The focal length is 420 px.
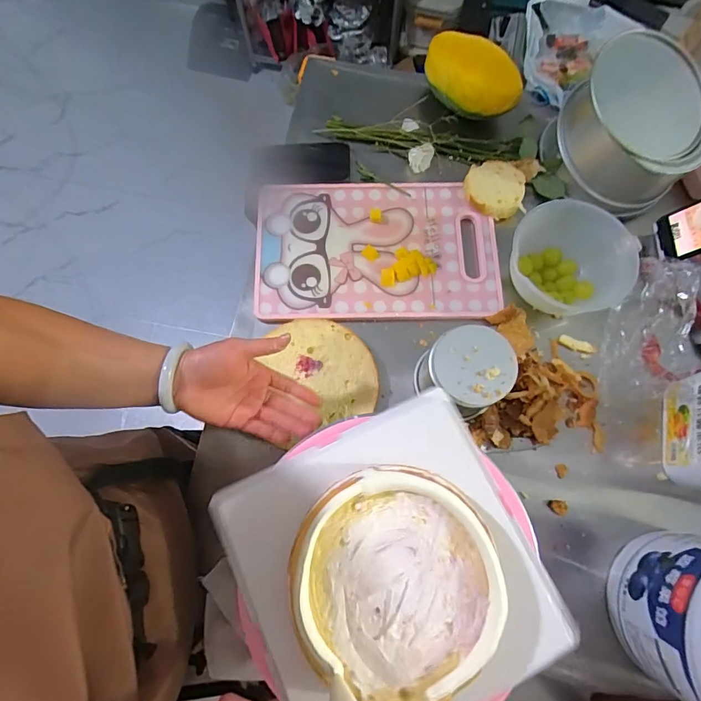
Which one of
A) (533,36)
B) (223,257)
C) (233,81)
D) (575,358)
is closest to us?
(575,358)

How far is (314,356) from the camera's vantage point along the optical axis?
584mm

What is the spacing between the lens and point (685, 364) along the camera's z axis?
55.7 cm

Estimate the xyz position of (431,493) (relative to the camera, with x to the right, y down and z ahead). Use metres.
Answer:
(0.074, 0.131, 0.383)

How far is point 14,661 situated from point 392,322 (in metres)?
0.497

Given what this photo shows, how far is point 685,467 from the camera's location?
52.5cm

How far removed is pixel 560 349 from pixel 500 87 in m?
0.429

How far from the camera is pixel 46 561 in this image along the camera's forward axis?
9.62 inches

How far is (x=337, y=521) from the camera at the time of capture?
0.380m

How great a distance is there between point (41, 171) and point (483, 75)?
1.539 m

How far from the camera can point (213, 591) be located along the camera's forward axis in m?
0.505

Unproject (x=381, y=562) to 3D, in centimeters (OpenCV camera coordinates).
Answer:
(2.7, 18.7, 37.0)

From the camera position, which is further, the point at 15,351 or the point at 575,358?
the point at 575,358

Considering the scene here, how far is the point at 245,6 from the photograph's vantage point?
5.245ft

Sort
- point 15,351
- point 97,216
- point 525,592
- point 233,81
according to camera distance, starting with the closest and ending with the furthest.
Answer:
point 15,351 < point 525,592 < point 97,216 < point 233,81

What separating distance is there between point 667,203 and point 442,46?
0.439 m

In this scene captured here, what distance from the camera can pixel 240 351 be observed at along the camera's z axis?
45.1 centimetres

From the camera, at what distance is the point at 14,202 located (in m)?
1.503

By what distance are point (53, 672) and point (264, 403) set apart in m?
0.282

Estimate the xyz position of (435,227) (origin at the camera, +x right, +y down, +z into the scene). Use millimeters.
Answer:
(130, -188, 645)

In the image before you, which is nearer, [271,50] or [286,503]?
[286,503]

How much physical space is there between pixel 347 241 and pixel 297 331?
159 millimetres

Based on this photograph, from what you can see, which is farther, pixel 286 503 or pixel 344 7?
pixel 344 7
